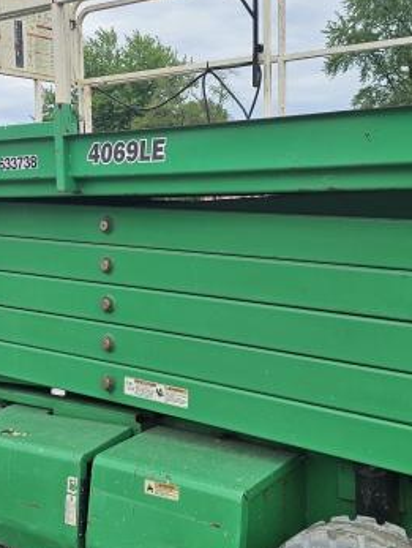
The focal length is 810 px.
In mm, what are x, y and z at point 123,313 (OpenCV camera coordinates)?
(-370, 177, 3627)

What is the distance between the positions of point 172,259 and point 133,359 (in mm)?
510

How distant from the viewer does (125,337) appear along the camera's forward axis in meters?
3.64

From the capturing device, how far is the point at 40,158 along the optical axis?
361cm

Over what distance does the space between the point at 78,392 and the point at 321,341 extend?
1.35 meters

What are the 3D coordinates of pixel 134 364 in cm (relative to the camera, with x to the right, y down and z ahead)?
(-32, 40, 361)

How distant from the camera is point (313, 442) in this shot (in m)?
3.09

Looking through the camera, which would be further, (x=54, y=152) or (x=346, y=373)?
(x=54, y=152)

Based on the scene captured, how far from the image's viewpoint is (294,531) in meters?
3.37

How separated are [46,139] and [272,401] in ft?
4.97

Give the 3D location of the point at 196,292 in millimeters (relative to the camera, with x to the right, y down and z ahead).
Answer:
(-41, 79, 3382)

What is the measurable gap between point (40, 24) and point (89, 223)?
2299mm

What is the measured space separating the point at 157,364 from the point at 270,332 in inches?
24.0

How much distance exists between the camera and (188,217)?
3395mm

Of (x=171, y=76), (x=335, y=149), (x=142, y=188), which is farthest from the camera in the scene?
(x=171, y=76)

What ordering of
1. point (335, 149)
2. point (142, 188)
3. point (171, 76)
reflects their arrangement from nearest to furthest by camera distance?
point (335, 149), point (142, 188), point (171, 76)

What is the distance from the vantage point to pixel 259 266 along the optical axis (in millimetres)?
3198

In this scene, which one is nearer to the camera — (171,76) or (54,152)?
(54,152)

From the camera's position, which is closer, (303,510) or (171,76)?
(303,510)

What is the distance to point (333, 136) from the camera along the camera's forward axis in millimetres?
2759

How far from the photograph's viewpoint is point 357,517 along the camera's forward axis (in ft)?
10.00

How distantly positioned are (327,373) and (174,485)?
738mm

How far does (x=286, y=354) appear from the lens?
3.14 metres
